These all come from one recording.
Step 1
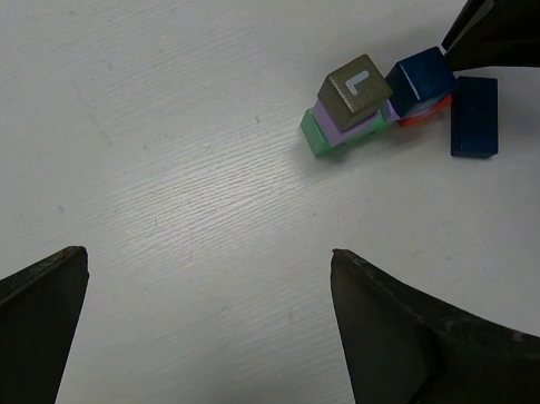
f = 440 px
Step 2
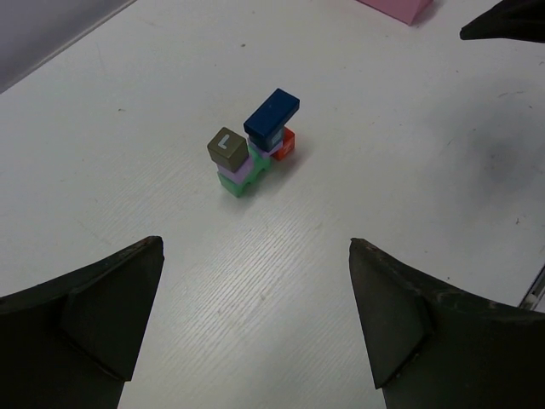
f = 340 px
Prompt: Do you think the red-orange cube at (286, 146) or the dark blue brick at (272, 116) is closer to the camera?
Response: the dark blue brick

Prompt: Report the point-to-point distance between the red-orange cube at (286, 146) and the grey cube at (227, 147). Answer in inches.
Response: 4.0in

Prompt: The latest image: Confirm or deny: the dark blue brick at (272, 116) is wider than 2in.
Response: no

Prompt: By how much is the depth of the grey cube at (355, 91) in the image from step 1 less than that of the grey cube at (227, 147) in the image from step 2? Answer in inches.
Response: 3.2in

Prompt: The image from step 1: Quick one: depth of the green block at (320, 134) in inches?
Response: 12.1in

